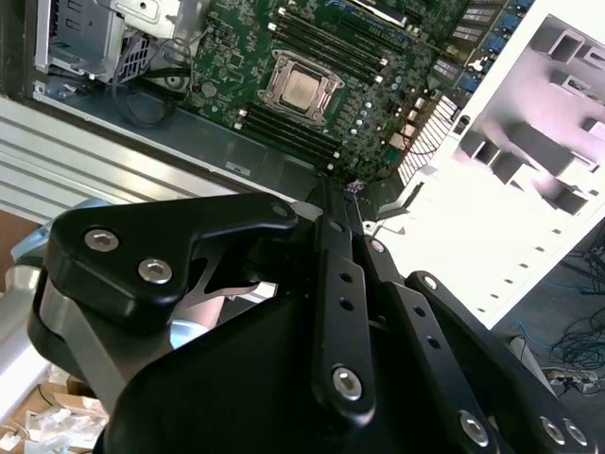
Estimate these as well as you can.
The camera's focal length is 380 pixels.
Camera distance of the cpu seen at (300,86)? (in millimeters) about 499 mm
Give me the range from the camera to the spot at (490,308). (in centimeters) about 72.5 cm
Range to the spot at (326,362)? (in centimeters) about 6.5 cm
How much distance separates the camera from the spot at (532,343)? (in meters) about 1.941 m
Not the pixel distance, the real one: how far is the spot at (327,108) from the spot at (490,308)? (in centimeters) about 50.9 cm
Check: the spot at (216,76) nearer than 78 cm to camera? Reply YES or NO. YES
